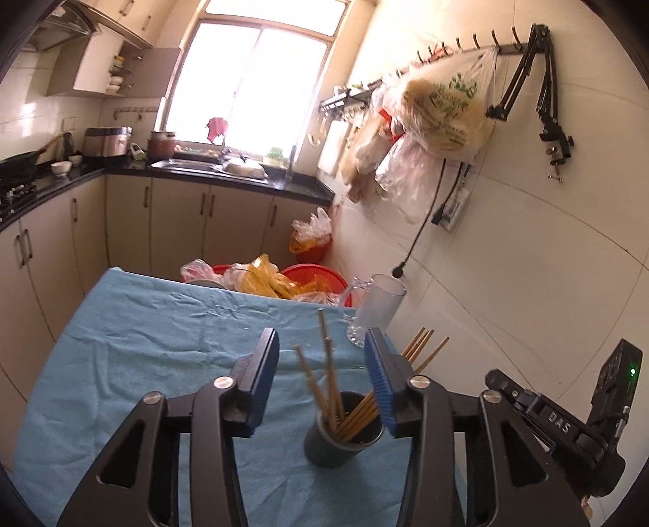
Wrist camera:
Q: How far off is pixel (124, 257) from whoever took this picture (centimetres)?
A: 127.0
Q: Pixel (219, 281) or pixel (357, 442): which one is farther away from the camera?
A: pixel (219, 281)
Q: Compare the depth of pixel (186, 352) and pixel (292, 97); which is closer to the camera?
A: pixel (186, 352)
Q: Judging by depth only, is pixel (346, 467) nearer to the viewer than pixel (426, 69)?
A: yes
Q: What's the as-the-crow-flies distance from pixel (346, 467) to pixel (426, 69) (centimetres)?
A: 79.0
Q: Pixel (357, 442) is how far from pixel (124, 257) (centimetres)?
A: 171.8
